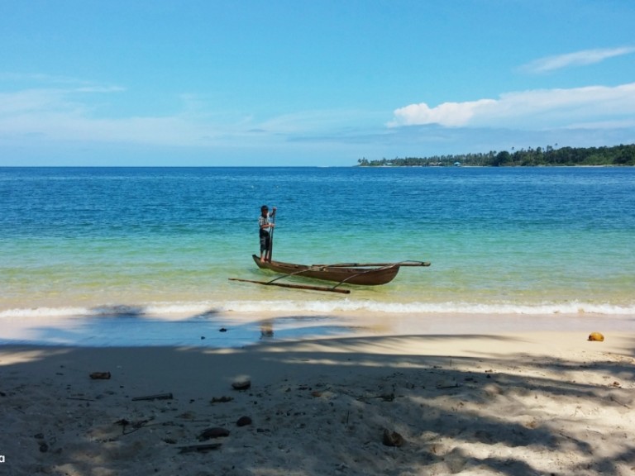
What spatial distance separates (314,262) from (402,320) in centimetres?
655

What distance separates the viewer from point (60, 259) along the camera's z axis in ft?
50.8

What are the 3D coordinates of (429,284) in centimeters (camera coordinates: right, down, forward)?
(260, 109, 1246)

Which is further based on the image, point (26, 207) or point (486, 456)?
point (26, 207)

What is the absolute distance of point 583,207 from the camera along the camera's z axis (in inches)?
1340

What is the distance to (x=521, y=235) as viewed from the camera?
20921 mm

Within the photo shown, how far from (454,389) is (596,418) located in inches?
48.6

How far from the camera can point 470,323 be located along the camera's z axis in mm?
9234

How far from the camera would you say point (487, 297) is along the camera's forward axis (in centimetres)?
1116

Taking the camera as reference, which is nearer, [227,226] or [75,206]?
[227,226]

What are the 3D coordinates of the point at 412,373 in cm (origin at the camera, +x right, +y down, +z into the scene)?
(105, 148, 589)

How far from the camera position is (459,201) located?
42.4 m

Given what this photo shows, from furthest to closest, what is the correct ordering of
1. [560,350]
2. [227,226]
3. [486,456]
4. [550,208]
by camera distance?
[550,208] > [227,226] > [560,350] > [486,456]

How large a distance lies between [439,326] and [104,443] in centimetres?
624

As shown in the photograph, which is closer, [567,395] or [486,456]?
[486,456]

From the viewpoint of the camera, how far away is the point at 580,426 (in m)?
4.32

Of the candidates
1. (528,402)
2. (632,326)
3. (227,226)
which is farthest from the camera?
(227,226)

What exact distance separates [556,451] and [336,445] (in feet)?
5.21

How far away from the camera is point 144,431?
427 centimetres

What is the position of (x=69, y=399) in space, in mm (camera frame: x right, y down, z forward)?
(-2329, 1521, 5051)

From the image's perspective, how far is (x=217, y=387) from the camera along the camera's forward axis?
5652 millimetres

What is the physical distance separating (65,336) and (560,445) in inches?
278

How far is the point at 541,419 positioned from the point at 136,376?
13.8 ft
